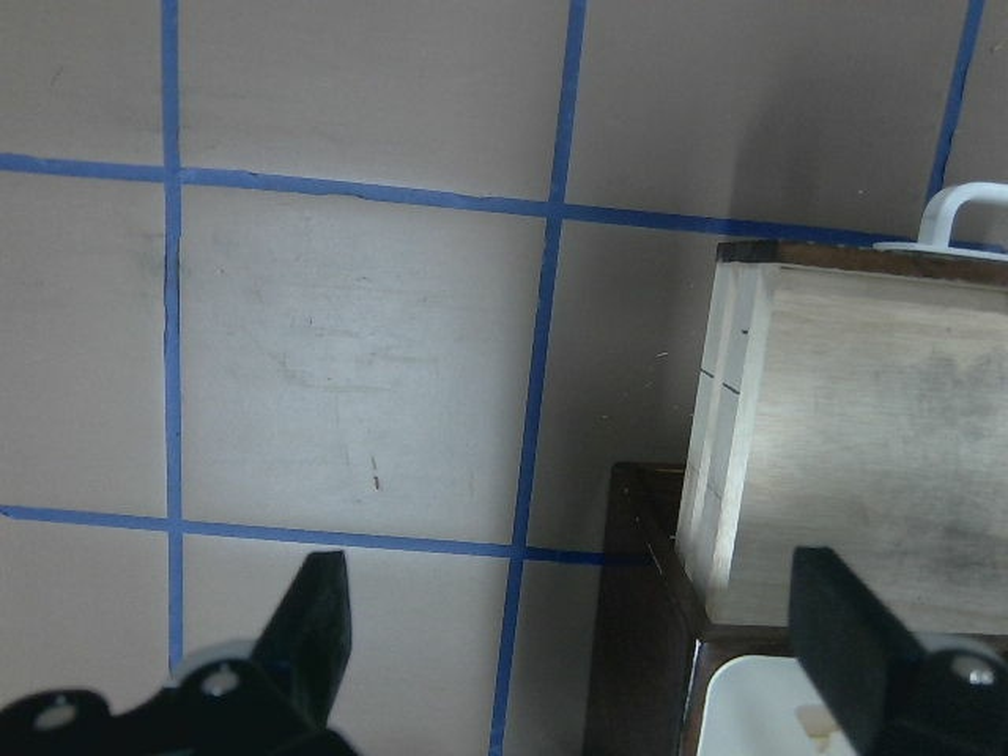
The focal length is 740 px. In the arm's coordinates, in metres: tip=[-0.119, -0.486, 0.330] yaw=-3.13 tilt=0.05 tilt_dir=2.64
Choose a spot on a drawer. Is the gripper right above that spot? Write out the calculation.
Drawer: at (882, 443)
Going straight down, the gripper lands at: (525, 320)
Gap right in the image ≈ 0.177 m
Gap up in the image ≈ -0.048 m
Image right, in the arm's axes = (cos(yaw), sin(yaw)) = (cos(-3.13), sin(-3.13)) = (-1.000, -0.012)
Image up, in the arm's axes = (-sin(yaw), cos(yaw)) = (0.012, -1.000)
Move = gap right · image right + gap up · image up = 0.177 · (-1.000, -0.012) + (-0.048) · (0.012, -1.000) = (-0.178, 0.046) m
Goal = tip + move = (-0.119, -0.486) + (-0.178, 0.046) = (-0.297, -0.440) m
Distance to move = √((-0.178)² + 0.046²) = 0.184 m
Lined up (within 0.02 m)? 0.184 ≥ 0.02, so no
